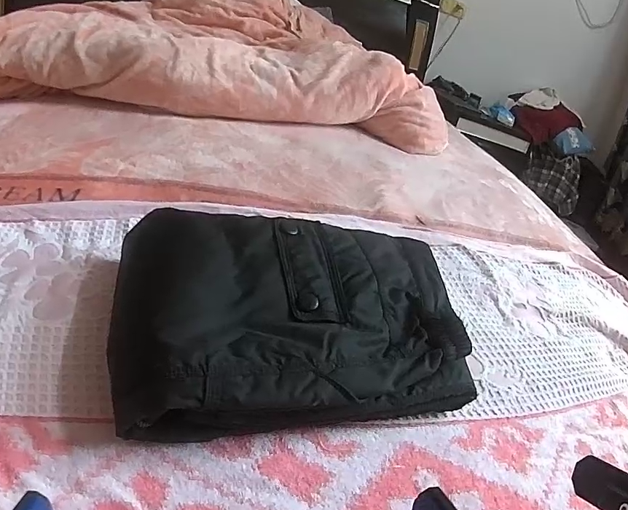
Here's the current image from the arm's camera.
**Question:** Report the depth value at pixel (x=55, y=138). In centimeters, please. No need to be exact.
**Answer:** I'd estimate 75 centimetres.

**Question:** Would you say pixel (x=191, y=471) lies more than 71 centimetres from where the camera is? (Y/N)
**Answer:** N.

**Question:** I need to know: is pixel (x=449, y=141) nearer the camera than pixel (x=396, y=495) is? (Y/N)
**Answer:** N.

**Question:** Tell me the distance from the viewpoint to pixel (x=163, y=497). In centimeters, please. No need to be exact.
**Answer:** Close to 28 centimetres.

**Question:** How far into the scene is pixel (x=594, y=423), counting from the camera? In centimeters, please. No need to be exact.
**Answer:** About 46 centimetres from the camera.

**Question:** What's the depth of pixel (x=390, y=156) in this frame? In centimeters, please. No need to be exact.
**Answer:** 101 centimetres, roughly.

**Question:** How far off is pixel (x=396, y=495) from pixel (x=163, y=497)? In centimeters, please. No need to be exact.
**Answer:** I'd say 19 centimetres.

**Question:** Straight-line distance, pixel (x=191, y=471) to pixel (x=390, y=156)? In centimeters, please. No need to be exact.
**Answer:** Estimated: 85 centimetres.

